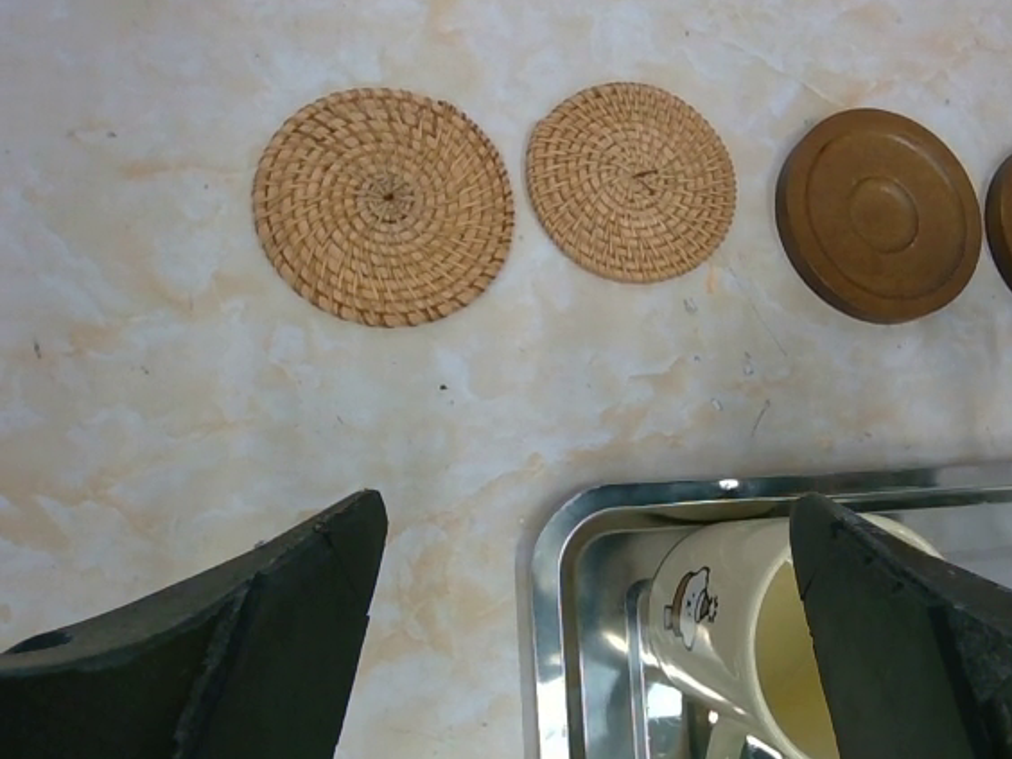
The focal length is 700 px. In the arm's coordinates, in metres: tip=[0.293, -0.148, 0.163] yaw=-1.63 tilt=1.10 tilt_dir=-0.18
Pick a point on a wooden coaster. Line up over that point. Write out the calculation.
Wooden coaster: at (880, 216)
Spot straight below the gripper: (514, 544)
Offset right in the picture ≈ 0.176 m
Offset up in the picture ≈ 0.161 m
Picture right, in the arm's axes = (cos(yaw), sin(yaw)) = (cos(-1.63), sin(-1.63)) = (-0.059, -0.998)
Picture up, in the arm's axes = (-sin(yaw), cos(yaw)) = (0.998, -0.059)
Move = offset right × picture right + offset up × picture up = 0.176 × (-0.059, -0.998) + 0.161 × (0.998, -0.059) = (0.150, -0.185) m
Goal = tip + move = (0.293, -0.148) + (0.150, -0.185) = (0.443, -0.333) m
Distance to move = √(0.150² + (-0.185)²) = 0.238 m
Lined up before the move (within 0.02 m)? 0.238 ≥ 0.02, so no
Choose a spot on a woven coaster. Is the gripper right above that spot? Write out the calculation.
Woven coaster: at (381, 198)
Spot straight below the gripper: (514, 544)
Offset right in the picture ≈ -0.061 m
Offset up in the picture ≈ 0.144 m
Picture right, in the arm's axes = (cos(yaw), sin(yaw)) = (cos(-1.63), sin(-1.63)) = (-0.059, -0.998)
Picture up, in the arm's axes = (-sin(yaw), cos(yaw)) = (0.998, -0.059)
Move = offset right × picture right + offset up × picture up = -0.061 × (-0.059, -0.998) + 0.144 × (0.998, -0.059) = (0.147, 0.052) m
Goal = tip + move = (0.293, -0.148) + (0.147, 0.052) = (0.440, -0.096) m
Distance to move = √(0.147² + 0.052²) = 0.156 m
Lined up (within 0.02 m)? 0.156 ≥ 0.02, so no
